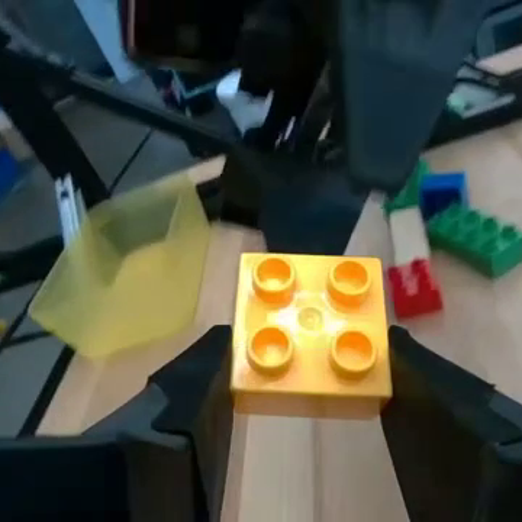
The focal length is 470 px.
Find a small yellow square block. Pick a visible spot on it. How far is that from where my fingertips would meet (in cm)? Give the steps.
Where the fingertips would meet: pixel (313, 343), depth ≈ 10.9 cm
Small yellow square block: pixel (311, 338), depth ≈ 9.4 cm
Ahead = object depth - fingertip depth = 9.4 - 10.9 = -1.5 cm
Right of the fingertips ≈ -0.2 cm
Down from the fingertips ≈ -0.3 cm
Distance = √(ahead² + right² + down²) = √((-1.5)² + (-0.2)² + (-0.3)²) = 1.5 cm
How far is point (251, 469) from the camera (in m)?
0.26
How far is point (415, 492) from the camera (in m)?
0.08
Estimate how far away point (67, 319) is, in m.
0.38
